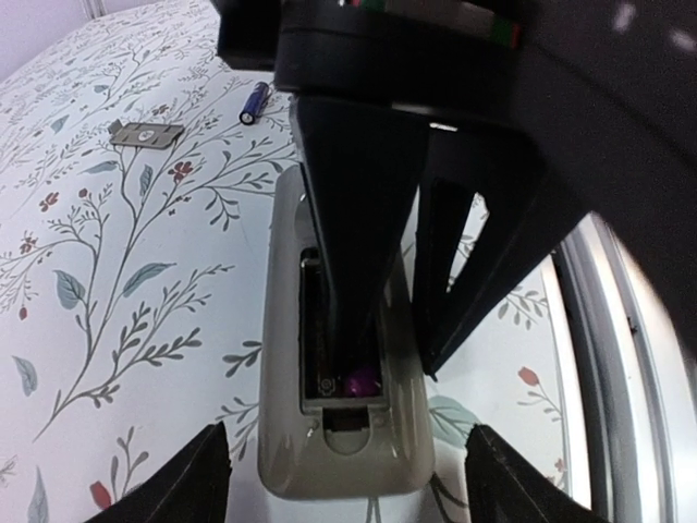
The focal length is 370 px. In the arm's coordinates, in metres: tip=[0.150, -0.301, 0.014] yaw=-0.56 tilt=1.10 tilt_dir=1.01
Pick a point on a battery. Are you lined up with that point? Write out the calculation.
Battery: pixel (255, 102)
Where the gripper would land if lowered vertically: (346, 444)
Error right in the image ≈ -0.058 m
Error up in the image ≈ 0.193 m
Image right, in the arm's axes = (cos(yaw), sin(yaw)) = (cos(-0.56), sin(-0.56)) = (0.847, -0.531)
Image up, in the arm's axes = (-sin(yaw), cos(yaw)) = (0.531, 0.847)
Move = error right × image right + error up × image up = -0.058 × (0.847, -0.531) + 0.193 × (0.531, 0.847) = (0.053, 0.194) m
Goal = tip + move = (0.150, -0.301) + (0.053, 0.194) = (0.203, -0.107) m
Length of the move = √(0.053² + 0.194²) = 0.201 m
Lined up (within 0.02 m)? 0.201 ≥ 0.02, so no
